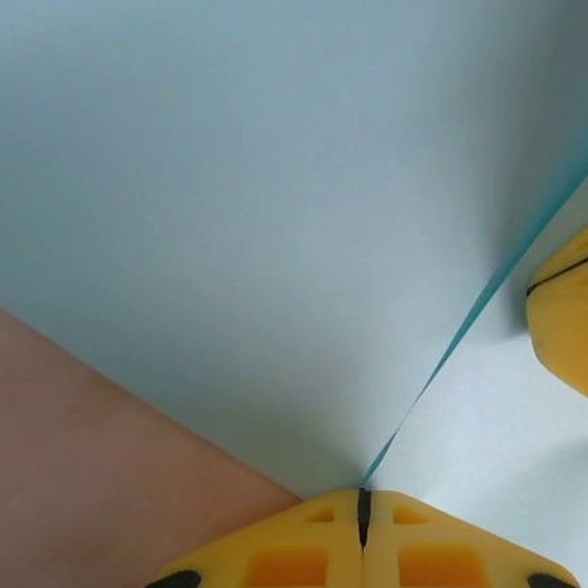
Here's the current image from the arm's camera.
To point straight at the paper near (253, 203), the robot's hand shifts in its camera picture up.
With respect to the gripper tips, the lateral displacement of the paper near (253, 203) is 15 mm to the left.
